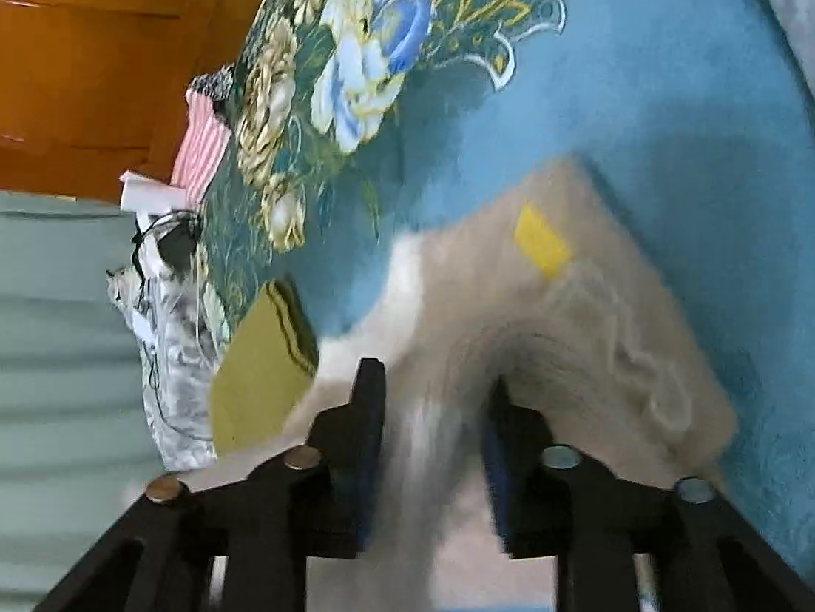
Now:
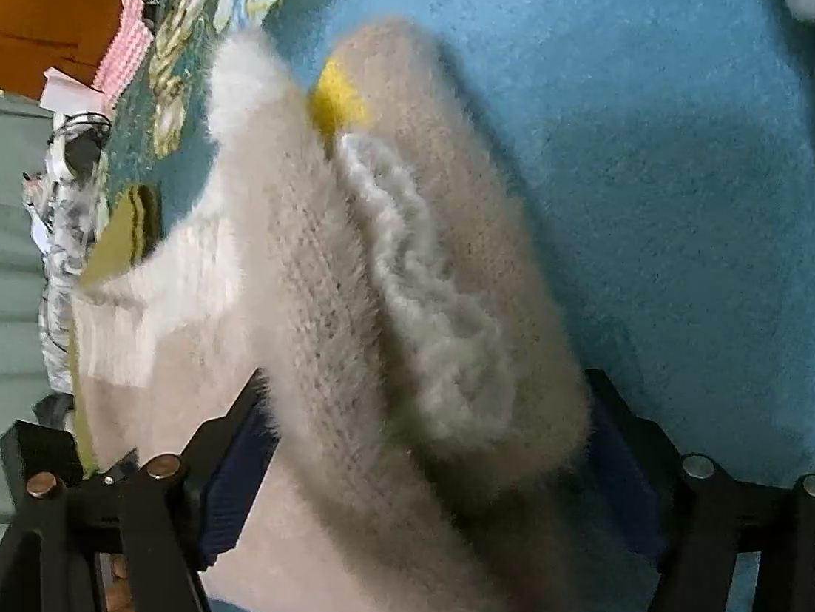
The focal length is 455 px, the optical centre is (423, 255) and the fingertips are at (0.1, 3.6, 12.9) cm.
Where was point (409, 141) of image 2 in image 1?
[606, 263]
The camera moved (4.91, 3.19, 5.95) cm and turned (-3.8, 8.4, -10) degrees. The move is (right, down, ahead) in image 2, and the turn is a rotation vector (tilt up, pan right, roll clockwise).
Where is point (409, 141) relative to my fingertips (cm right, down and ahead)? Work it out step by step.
In image 1: (606, 263)
Lens distortion: too large to triangulate
Depth by eye: about 11.8 cm
Right of the camera = (x - centre x) * depth / focal length = (409 - 423) * 11.8 / 455 = -0.4 cm
Down from the camera = (y - centre y) * depth / focal length = (141 - 255) * 11.8 / 455 = -3.0 cm
Offset = (right, down, depth) - fingertips = (-0.4, -3.0, 11.8) - (0.1, 3.6, 12.9) = (-0.5, -6.6, -1.1) cm
Would closing now pinch that exact spot? no
